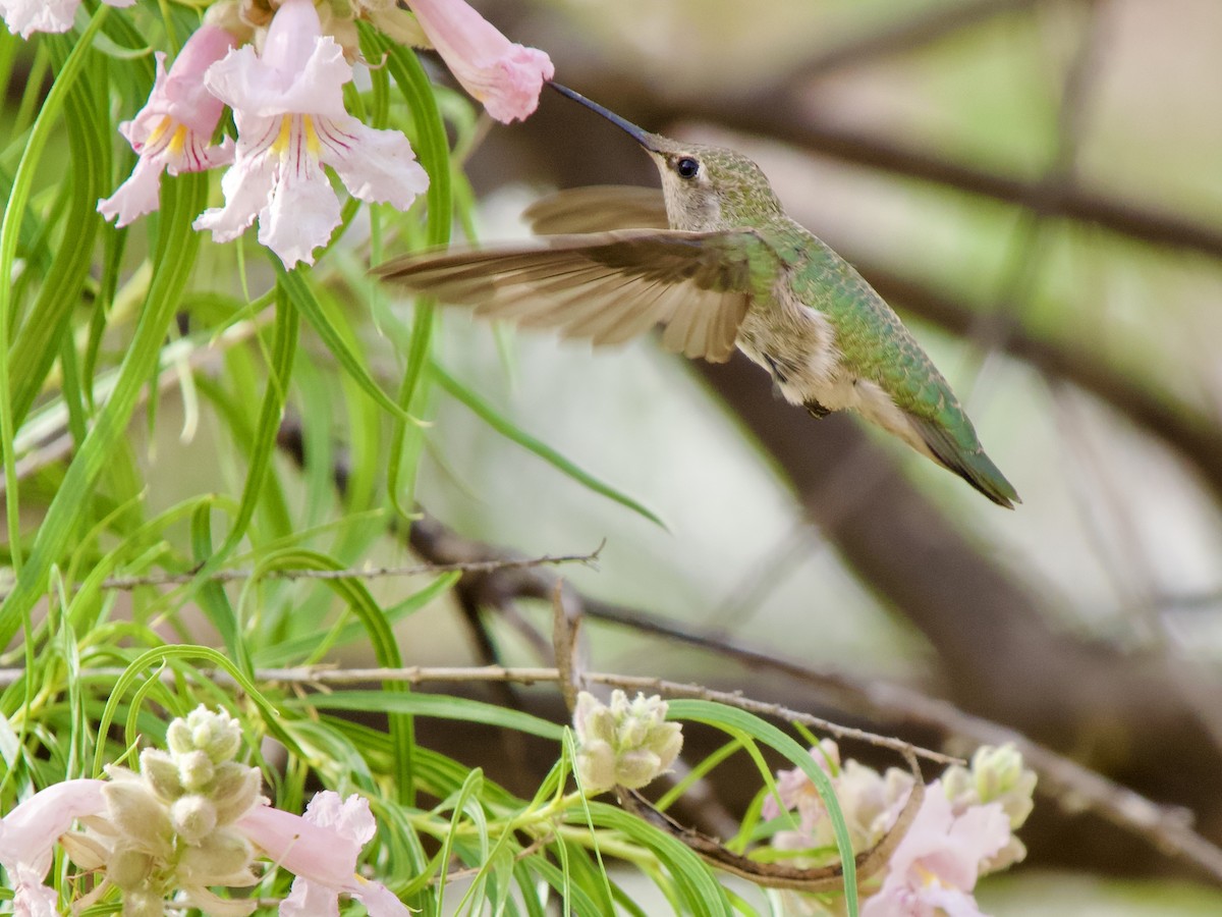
Question: Along whichever side is longest, how long is the hummingbird?
Answer: 11.7 cm, roughly.

Question: Which of the hummingbird and the green leaf at pixel x=434, y=710 is at the front, depth-wise?
Answer: The green leaf is in front.

